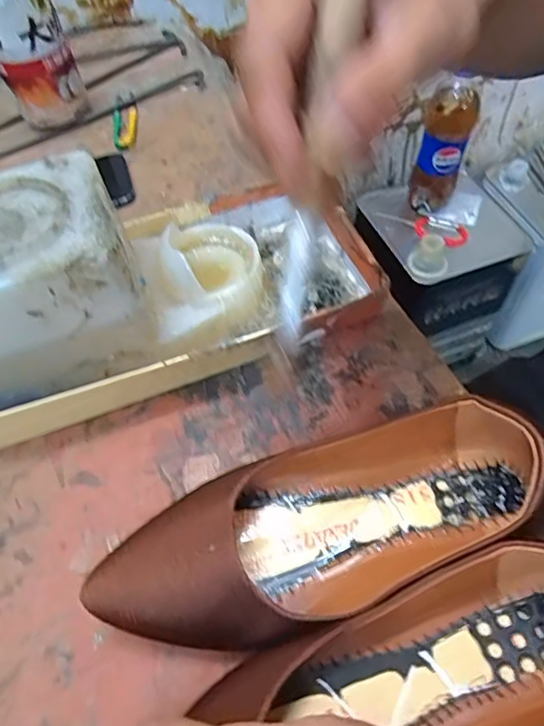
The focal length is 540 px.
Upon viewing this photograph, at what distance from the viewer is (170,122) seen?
21.34 inches

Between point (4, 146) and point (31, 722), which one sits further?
point (4, 146)

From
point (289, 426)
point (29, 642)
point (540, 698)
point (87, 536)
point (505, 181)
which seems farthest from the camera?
point (505, 181)

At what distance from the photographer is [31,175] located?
1.024ft

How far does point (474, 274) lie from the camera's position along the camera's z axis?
90.8 centimetres

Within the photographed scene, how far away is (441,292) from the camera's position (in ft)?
2.97

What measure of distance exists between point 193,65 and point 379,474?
1.666 ft

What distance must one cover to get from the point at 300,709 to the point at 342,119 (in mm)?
255

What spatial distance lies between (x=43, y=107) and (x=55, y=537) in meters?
0.41

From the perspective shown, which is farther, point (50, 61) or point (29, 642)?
point (50, 61)

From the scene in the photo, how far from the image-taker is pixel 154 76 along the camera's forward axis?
1.912 feet

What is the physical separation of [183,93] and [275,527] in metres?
0.47

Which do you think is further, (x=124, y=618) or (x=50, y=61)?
(x=50, y=61)

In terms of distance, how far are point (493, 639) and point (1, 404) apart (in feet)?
0.99

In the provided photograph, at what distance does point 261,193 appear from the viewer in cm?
41.6

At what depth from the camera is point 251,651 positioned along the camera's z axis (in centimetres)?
26.0

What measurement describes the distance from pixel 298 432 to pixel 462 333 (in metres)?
0.82

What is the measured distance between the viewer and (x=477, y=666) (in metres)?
0.26

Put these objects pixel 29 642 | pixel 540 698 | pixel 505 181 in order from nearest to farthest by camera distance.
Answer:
pixel 540 698 → pixel 29 642 → pixel 505 181

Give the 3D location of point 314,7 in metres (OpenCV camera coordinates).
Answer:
(0.015, -0.122, 0.185)

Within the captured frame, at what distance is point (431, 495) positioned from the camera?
30.2cm

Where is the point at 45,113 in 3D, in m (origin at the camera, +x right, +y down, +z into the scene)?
(-0.218, -0.240, 0.520)

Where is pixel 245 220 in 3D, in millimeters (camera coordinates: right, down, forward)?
(-22, -115, 436)
